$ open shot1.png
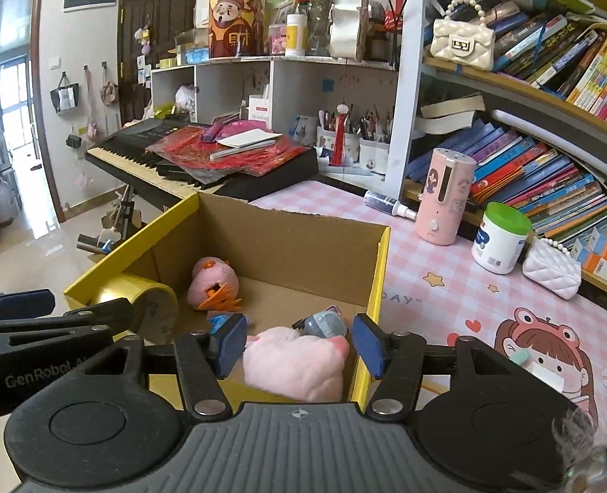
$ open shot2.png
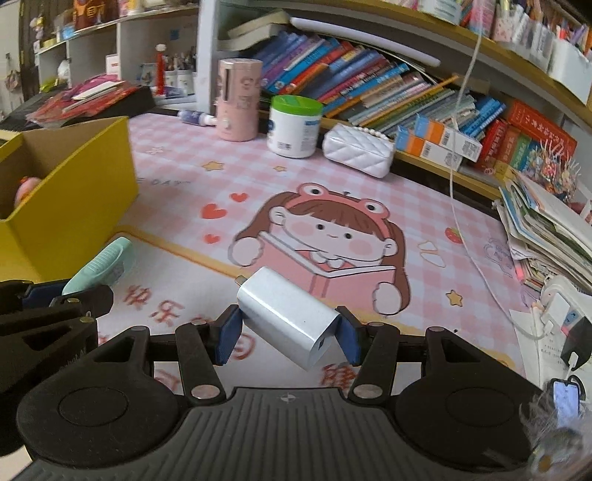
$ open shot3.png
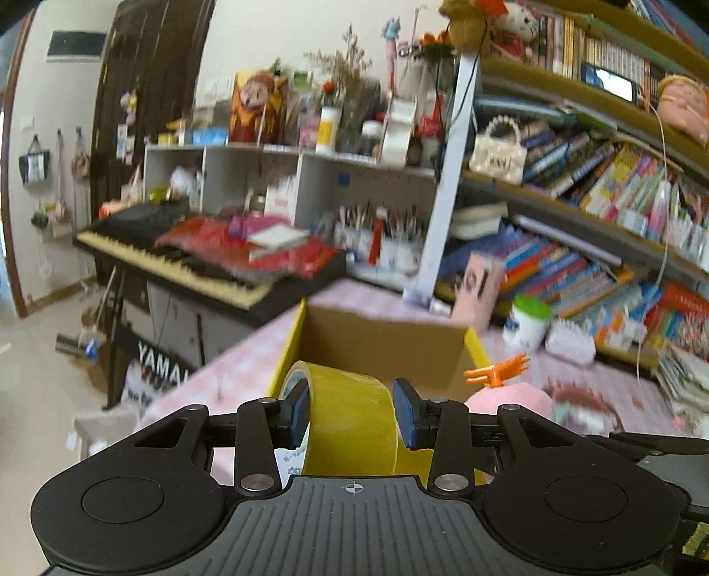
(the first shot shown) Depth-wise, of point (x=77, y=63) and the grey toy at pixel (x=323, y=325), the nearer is the grey toy at pixel (x=323, y=325).
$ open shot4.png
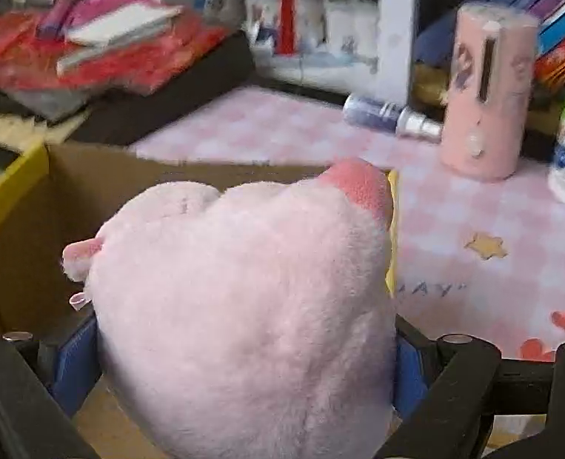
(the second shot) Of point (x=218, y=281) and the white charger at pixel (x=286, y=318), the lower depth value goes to the white charger at pixel (x=286, y=318).
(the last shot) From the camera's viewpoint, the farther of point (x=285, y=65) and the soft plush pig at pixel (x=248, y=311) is point (x=285, y=65).
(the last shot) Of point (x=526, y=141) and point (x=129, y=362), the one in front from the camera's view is point (x=129, y=362).
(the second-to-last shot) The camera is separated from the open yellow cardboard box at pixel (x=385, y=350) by 46.8 centimeters.
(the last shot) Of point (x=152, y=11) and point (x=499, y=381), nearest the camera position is point (x=499, y=381).
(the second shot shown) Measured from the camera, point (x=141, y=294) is 24.3 centimeters away.
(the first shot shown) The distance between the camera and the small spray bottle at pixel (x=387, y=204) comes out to 59.9 centimeters.
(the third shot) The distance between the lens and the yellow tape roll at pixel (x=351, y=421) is 12.6 centimeters.
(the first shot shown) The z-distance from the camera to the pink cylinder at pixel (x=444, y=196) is 47.2 centimeters.
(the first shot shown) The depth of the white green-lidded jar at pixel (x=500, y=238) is 42.6 centimeters.
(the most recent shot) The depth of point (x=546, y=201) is 51.2 centimeters.
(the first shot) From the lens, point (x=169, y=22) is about 126.3 centimeters away.
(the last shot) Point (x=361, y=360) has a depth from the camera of 10.4 centimeters.
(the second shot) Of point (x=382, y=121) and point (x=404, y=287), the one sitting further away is point (x=382, y=121).
